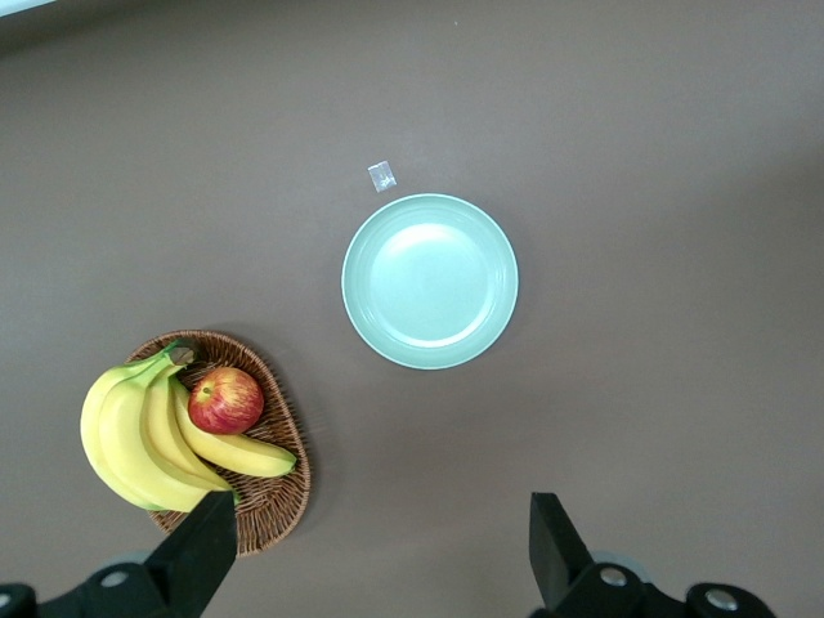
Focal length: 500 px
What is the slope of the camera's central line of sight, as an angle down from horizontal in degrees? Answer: 84
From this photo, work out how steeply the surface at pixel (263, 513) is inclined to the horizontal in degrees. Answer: 23
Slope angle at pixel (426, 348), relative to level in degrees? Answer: 29
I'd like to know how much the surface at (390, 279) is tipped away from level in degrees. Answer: 2
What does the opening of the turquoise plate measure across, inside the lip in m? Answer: 0.186
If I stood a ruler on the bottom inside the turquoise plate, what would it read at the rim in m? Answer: 0.021
